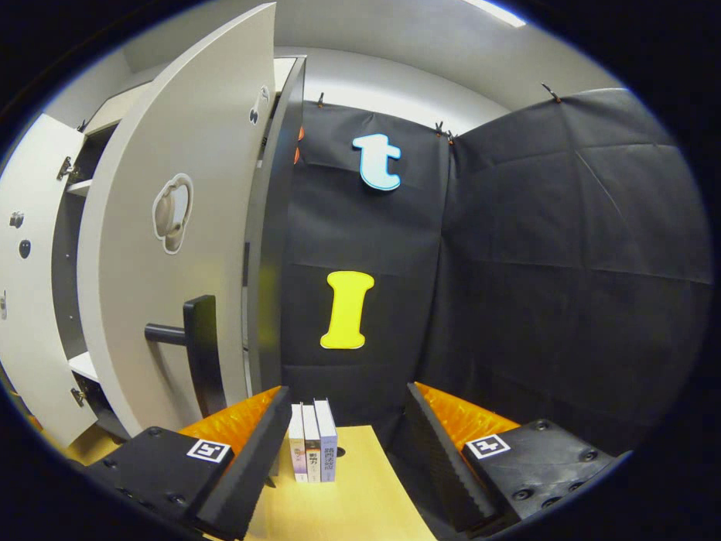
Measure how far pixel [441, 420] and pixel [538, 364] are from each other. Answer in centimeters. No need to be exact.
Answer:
Estimated: 59 centimeters.
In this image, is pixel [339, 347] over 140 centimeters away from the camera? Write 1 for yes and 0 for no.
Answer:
0
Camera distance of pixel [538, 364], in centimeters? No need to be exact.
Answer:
Depth: 46 centimeters.
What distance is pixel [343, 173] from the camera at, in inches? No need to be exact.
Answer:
That's 31 inches.
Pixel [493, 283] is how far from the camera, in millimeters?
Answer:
I'd say 670 millimeters.
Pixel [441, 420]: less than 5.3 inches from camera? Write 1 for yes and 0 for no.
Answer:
1
